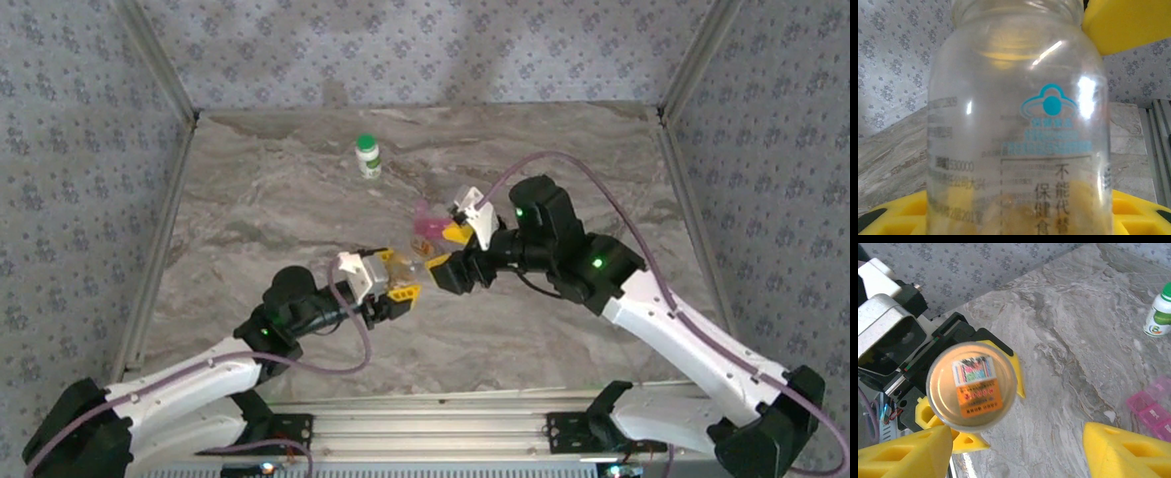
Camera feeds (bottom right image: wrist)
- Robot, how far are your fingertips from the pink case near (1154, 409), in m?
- 0.321 m
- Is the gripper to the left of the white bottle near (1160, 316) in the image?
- Yes
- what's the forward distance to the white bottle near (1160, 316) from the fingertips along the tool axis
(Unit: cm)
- 30.3 cm
